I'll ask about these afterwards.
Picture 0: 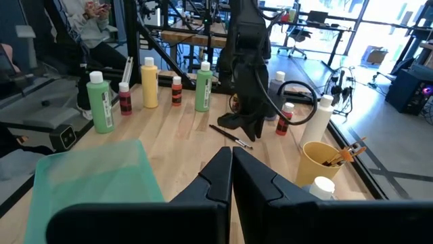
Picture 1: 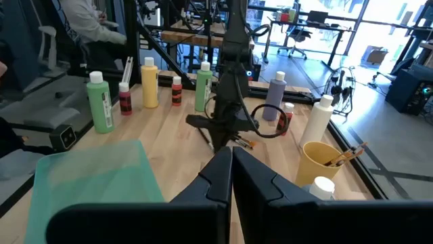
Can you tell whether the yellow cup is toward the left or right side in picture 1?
right
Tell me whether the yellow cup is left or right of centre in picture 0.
right
